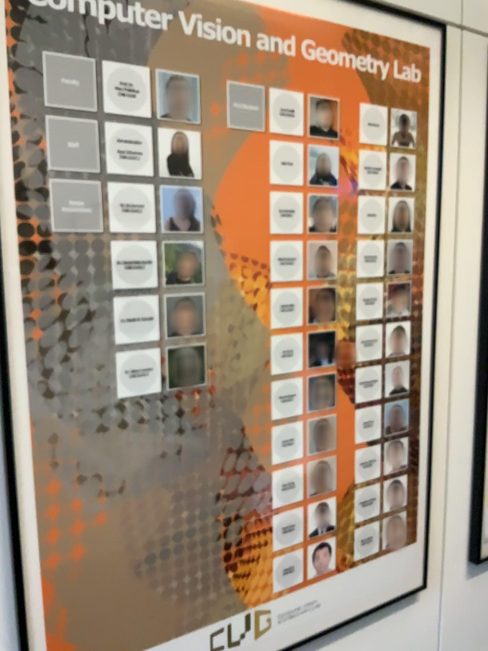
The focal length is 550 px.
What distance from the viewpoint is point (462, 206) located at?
1288mm

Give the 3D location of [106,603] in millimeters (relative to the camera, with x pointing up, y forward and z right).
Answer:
(-473, 915, -227)

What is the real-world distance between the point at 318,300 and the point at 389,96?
0.45m

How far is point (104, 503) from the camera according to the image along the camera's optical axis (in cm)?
89

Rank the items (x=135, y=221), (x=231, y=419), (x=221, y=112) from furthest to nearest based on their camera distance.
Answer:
(x=231, y=419) → (x=221, y=112) → (x=135, y=221)

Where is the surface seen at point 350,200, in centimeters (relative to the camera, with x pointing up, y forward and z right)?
(23, 110, 21)

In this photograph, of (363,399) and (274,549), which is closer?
(274,549)

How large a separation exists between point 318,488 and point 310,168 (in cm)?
64

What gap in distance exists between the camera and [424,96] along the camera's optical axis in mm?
1175

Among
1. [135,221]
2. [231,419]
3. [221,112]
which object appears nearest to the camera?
[135,221]

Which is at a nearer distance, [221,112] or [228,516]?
[221,112]

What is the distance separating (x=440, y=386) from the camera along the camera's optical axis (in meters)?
1.33

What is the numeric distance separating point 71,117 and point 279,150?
1.22ft

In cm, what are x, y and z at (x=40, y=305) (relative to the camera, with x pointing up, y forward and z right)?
(2, 81, -30)

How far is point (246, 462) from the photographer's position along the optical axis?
103 cm

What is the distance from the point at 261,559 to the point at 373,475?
1.02 feet

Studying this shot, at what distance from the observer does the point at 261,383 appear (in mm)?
1026

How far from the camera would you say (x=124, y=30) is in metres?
0.83

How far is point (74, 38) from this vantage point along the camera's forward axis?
80 cm

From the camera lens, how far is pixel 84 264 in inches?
33.0

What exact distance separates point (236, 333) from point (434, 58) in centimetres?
75

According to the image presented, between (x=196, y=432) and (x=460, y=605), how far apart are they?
3.27 ft

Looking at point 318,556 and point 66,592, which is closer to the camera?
point 66,592
